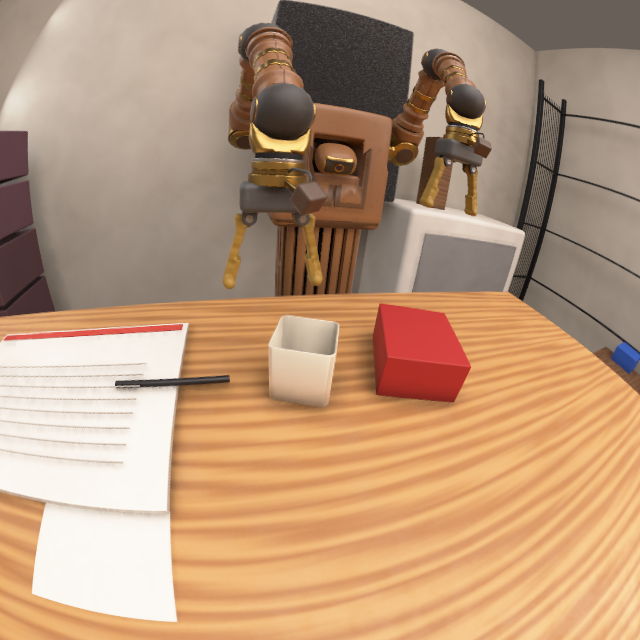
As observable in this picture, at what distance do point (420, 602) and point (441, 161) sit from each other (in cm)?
61.7

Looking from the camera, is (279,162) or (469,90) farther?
(469,90)

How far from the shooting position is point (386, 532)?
25.7 centimetres

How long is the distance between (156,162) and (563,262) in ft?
9.958

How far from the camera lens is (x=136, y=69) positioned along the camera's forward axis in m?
0.986

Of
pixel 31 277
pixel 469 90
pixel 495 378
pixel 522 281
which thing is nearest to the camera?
pixel 469 90

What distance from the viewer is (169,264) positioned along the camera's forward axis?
65.96 inches

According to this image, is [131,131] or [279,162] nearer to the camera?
[279,162]

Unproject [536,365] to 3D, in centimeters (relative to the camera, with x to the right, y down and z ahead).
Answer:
(51.7, 10.9, 55.8)

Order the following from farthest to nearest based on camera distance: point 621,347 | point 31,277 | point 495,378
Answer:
point 621,347, point 31,277, point 495,378

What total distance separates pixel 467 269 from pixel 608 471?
1532mm

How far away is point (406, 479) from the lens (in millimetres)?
320

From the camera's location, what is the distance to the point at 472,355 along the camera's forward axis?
1.893 ft

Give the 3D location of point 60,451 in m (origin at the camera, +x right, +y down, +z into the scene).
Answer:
(-0.347, 0.176, 0.252)

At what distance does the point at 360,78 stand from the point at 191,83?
0.941 meters

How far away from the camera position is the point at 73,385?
35.6 centimetres

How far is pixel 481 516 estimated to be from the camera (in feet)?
0.869

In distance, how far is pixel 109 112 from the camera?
1070 millimetres

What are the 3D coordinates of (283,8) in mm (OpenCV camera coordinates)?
(-169, -1443, 786)

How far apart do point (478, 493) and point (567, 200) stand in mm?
2571

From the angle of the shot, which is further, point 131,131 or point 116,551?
point 131,131

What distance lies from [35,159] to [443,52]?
2191 millimetres

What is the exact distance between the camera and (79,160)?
114.3 centimetres
